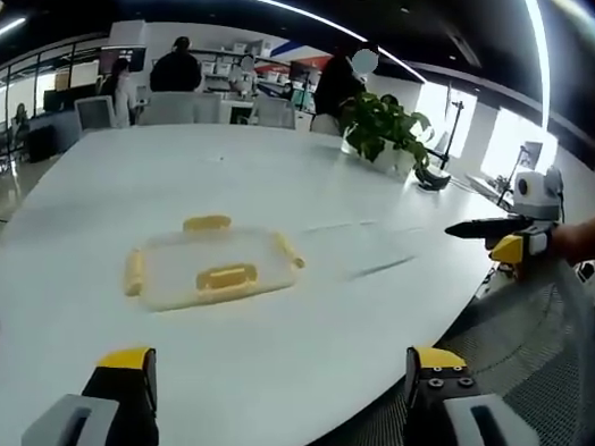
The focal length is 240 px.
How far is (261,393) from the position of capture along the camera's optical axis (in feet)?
0.481

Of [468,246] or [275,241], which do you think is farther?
[468,246]

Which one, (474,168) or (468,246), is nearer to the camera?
(468,246)

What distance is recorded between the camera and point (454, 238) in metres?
0.506

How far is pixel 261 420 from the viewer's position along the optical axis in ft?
0.415

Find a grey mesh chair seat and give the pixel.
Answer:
(526,350)

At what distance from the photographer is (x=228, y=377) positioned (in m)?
0.152

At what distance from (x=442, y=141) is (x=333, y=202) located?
2.429 meters

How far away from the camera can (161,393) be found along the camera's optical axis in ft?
0.400

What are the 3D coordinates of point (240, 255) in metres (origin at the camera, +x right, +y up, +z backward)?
(-0.069, -0.039, -0.282)

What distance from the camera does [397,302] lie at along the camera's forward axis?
0.887ft

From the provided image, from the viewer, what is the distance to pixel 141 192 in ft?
1.197

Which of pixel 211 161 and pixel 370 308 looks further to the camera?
pixel 211 161

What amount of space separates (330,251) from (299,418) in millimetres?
231

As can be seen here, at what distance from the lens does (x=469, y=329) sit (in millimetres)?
270

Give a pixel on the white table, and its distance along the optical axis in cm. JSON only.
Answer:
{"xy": [276, 168], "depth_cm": 60.1}

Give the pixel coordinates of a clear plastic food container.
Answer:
(211, 266)

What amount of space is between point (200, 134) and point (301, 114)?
2806 mm

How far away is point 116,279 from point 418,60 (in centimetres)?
655.2

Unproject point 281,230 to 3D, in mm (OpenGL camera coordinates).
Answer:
(-24, -12, -351)

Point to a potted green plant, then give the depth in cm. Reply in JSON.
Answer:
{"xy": [387, 134], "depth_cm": 77.6}
